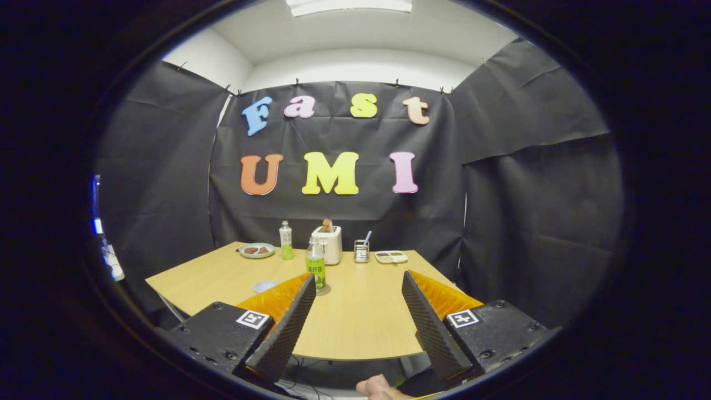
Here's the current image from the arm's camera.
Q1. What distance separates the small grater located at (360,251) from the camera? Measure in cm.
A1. approx. 83 centimeters

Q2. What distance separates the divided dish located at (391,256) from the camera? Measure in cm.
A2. approx. 84 centimeters

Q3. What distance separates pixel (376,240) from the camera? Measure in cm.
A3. approx. 107 centimeters

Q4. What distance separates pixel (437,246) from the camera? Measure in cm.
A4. approx. 106 centimeters

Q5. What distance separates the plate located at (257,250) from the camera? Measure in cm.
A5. approx. 81 centimeters

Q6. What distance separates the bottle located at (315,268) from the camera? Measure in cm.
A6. approx. 52 centimeters

